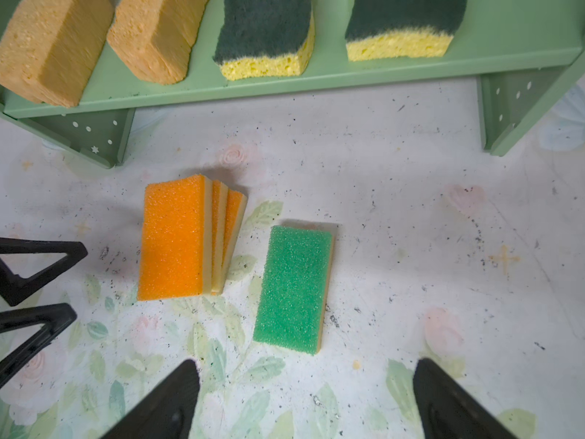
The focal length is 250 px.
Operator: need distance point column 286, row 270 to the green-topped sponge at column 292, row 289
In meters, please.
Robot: ~0.018 meters
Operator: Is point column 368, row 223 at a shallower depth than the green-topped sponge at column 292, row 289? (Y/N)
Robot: N
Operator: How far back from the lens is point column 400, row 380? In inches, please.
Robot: ~8.8 inches
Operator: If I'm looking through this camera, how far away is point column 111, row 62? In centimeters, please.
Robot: ~24.7 centimeters
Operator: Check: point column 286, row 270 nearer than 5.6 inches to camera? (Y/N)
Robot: N
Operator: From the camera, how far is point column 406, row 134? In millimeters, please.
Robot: ~285 millimeters
